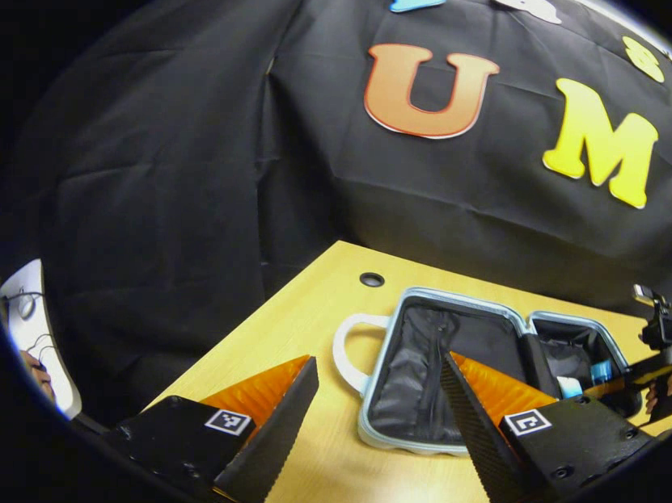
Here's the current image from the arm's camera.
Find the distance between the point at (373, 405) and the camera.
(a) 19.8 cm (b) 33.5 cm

(a) 19.8 cm

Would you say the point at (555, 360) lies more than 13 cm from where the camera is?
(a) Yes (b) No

(a) Yes

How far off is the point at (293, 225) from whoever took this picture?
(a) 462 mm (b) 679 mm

(b) 679 mm

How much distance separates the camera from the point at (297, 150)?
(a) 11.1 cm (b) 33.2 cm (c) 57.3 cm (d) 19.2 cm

(c) 57.3 cm

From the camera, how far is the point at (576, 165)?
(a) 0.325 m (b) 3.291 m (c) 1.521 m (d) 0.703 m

(a) 0.325 m

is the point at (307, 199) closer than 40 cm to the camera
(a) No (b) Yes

(a) No

